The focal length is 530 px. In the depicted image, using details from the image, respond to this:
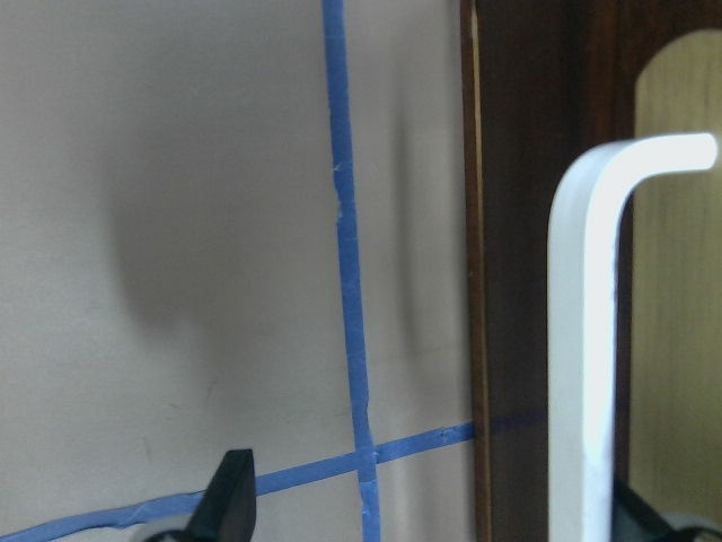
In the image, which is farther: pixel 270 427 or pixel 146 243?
pixel 270 427

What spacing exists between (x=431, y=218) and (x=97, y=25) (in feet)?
0.557

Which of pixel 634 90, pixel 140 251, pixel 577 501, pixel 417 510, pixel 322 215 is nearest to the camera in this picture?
pixel 577 501

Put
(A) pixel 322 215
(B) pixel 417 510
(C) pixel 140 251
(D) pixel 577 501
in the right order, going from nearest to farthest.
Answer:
(D) pixel 577 501 < (C) pixel 140 251 < (A) pixel 322 215 < (B) pixel 417 510

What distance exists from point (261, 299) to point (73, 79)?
4.71 inches

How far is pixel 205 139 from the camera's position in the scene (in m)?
0.231

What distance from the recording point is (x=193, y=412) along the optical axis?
0.251 meters

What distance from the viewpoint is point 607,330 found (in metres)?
0.145

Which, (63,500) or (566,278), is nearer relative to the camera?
(566,278)

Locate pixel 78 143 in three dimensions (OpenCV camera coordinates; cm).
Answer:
(-11.9, -5.2, 21.5)

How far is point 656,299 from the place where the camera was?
0.169 meters

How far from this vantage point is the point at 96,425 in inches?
9.34

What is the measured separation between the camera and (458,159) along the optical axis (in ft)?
0.894

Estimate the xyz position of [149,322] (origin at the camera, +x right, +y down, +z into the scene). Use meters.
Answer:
(-0.099, 0.023, 0.237)

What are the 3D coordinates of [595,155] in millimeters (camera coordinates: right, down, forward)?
(65, -33, 153)

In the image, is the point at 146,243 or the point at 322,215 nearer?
the point at 146,243

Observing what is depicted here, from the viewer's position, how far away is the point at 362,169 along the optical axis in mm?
257

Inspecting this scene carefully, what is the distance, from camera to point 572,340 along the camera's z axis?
14.7 cm

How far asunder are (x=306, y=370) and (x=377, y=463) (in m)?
0.070

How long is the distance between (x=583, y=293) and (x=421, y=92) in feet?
0.501

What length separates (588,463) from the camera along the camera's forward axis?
0.136m

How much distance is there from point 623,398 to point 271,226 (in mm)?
162

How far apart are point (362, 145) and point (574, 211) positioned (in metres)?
0.131
